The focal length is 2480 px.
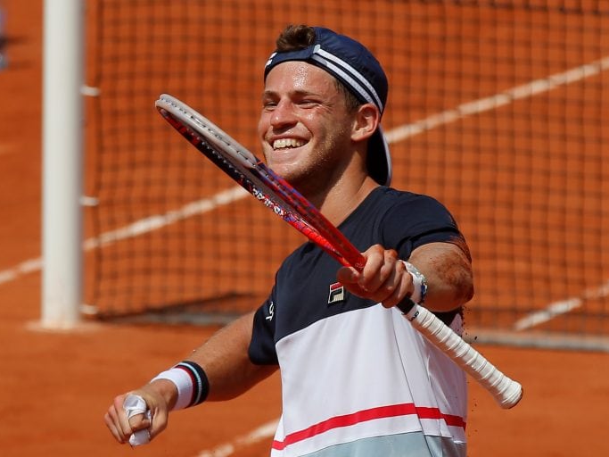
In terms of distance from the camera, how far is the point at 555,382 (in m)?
17.6

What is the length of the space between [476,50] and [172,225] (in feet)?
31.7

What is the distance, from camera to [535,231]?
25.0 metres

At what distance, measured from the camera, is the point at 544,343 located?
62.6 ft

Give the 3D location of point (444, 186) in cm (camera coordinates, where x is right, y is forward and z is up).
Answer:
(150, 2659, 44)

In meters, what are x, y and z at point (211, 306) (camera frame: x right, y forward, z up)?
(-0.79, 21.16, -0.67)

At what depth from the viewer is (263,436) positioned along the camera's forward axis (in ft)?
50.0

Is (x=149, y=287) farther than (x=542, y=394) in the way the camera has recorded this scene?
Yes

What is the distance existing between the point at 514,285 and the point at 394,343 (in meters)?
15.5

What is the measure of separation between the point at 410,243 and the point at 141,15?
28869mm

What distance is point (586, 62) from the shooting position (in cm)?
3309

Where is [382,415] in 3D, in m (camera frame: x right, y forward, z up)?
(0.21, 6.86, -0.52)

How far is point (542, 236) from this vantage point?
24731 mm

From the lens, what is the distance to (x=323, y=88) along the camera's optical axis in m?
7.47

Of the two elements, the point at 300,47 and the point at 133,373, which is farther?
the point at 133,373

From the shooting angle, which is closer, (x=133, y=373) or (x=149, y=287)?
(x=133, y=373)

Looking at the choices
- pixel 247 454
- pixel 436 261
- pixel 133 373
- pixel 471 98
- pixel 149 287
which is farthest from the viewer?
pixel 471 98

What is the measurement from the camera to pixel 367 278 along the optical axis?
5883 millimetres

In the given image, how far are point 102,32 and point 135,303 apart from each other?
513 inches

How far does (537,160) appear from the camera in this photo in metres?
28.0

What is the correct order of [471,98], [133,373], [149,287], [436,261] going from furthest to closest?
[471,98]
[149,287]
[133,373]
[436,261]

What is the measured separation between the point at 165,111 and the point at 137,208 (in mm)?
19422

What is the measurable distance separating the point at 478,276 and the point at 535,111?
7.84m
